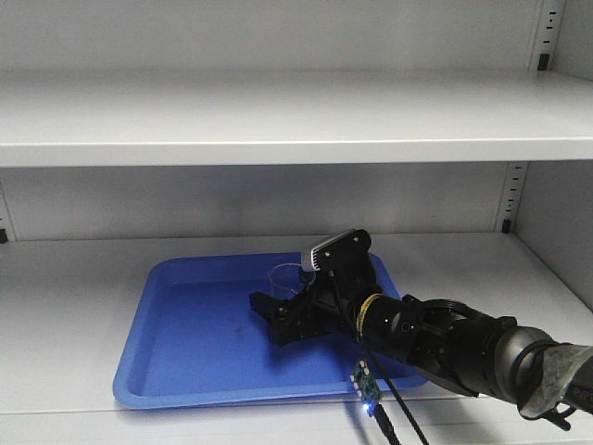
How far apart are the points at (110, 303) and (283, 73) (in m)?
0.417
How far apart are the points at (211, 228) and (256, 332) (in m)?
0.278
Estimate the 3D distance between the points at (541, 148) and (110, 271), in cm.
60.2
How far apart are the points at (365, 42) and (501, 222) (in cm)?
39.6
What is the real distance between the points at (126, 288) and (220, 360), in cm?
21.3
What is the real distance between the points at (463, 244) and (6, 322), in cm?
68.9
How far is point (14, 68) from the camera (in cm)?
66.3
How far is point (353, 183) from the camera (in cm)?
77.4
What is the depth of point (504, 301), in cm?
63.3
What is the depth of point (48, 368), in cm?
51.7
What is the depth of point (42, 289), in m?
0.652
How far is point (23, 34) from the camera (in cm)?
64.6
